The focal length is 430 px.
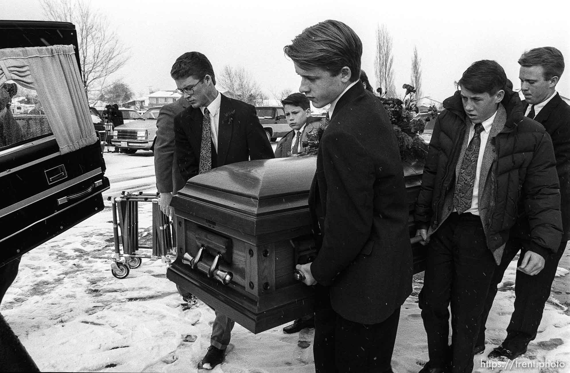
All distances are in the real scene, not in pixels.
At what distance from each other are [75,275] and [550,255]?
4101 millimetres

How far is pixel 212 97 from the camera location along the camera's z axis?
2.85m

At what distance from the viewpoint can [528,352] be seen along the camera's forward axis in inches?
110

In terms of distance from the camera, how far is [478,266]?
7.39ft

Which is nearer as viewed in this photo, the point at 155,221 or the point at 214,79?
the point at 214,79

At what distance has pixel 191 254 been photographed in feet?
7.43

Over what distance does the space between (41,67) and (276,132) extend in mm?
16284

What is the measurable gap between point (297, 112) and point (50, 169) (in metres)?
2.30

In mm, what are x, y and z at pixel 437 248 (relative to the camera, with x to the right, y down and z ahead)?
(840, 342, 2367)

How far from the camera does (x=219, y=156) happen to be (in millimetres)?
2812

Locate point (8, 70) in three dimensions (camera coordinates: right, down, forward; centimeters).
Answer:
(-187, -79, 291)

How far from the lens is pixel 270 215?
1815 millimetres

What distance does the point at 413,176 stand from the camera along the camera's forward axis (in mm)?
2566

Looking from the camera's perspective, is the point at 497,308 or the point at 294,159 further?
the point at 497,308

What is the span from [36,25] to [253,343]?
2785 mm

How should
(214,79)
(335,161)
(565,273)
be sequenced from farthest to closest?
(565,273), (214,79), (335,161)

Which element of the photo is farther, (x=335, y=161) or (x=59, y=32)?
(x=59, y=32)

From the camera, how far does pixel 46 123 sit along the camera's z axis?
323 cm

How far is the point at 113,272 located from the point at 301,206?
2.95 meters

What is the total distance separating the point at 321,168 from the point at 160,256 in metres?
3.02

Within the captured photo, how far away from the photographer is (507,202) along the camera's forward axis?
2.17 metres

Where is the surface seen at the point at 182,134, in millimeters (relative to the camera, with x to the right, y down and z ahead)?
(-701, -355, 2932)

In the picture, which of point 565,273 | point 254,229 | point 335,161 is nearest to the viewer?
point 335,161
